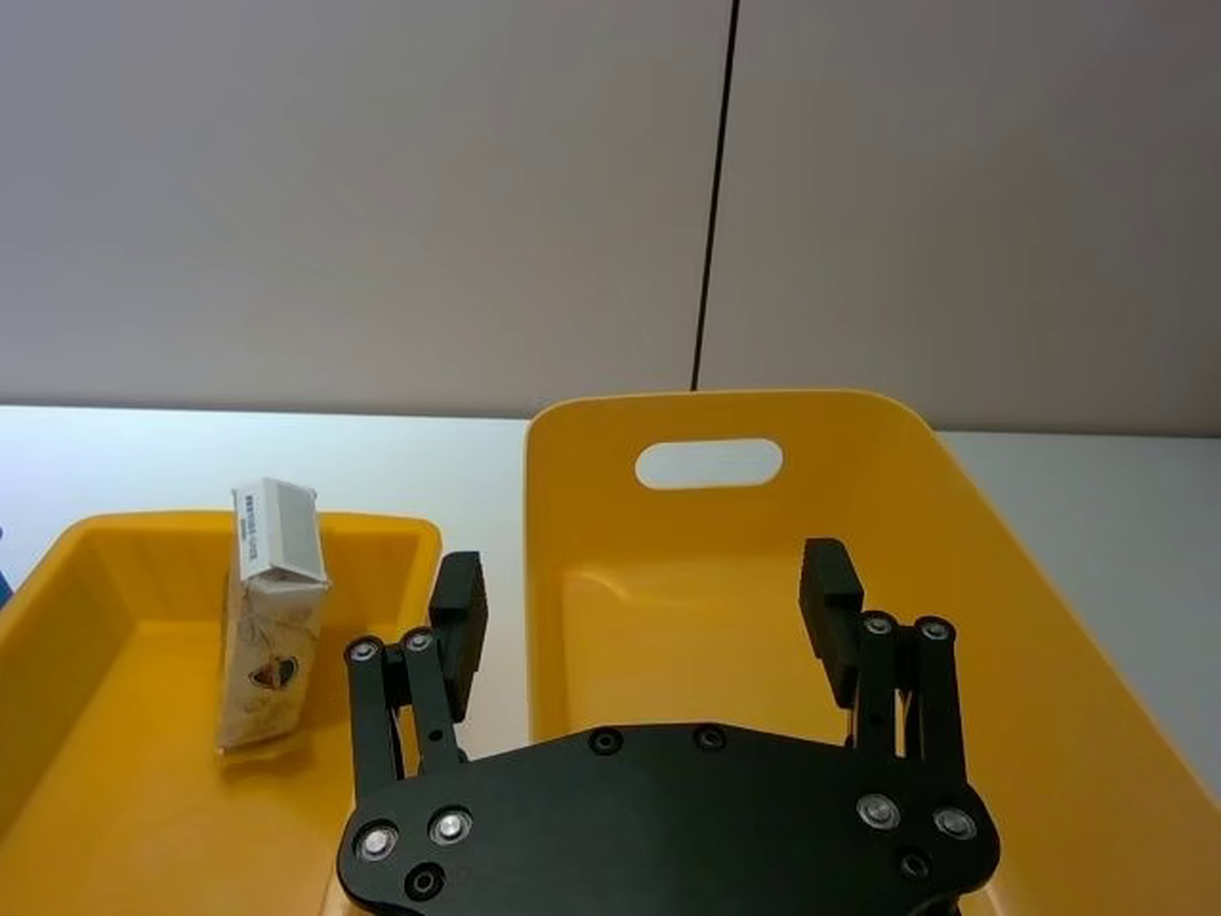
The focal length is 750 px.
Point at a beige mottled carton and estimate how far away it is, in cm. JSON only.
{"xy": [264, 632], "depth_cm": 30.3}
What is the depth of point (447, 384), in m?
0.571
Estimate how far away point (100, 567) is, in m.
0.369
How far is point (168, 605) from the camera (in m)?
0.393
